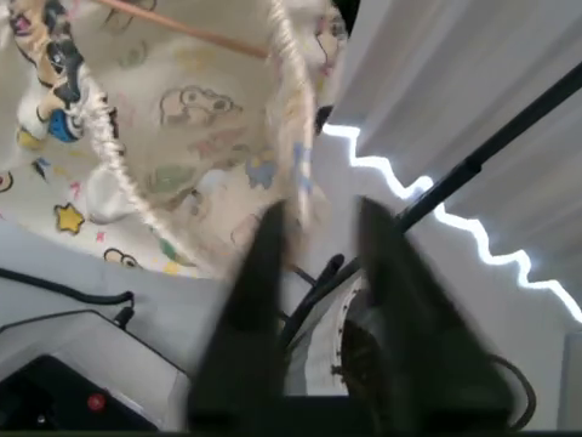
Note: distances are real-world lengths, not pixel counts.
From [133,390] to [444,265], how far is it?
3.476ft

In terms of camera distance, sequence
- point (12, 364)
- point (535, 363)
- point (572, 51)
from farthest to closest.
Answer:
point (535, 363) → point (572, 51) → point (12, 364)

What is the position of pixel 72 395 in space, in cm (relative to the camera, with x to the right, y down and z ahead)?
(-39.0, 31.4, 69.0)

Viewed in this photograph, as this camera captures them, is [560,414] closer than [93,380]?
No

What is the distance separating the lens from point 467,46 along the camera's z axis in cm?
108.8

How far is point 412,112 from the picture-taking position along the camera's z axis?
135.3 centimetres

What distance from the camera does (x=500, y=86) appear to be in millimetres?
1120

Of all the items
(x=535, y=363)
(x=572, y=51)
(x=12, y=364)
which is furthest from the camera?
(x=535, y=363)

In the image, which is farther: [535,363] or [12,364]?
[535,363]

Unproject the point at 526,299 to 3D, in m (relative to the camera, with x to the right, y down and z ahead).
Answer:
(0.837, 0.286, 1.385)

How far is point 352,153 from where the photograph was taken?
1455mm

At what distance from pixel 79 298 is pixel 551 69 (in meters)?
1.339

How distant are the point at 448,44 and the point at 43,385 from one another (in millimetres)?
1266

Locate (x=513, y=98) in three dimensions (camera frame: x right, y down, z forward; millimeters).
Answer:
(640, -345, 1123)

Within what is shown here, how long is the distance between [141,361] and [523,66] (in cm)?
117.1

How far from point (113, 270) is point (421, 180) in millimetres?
1096

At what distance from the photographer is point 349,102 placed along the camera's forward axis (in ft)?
4.701

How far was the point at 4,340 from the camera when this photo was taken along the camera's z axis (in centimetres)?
70.3

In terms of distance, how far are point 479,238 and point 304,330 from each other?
812 millimetres

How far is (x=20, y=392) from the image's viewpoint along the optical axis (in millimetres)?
682

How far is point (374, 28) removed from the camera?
1.202 meters

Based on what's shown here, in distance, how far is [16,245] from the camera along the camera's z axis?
994 millimetres

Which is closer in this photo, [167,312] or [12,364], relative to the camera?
[12,364]
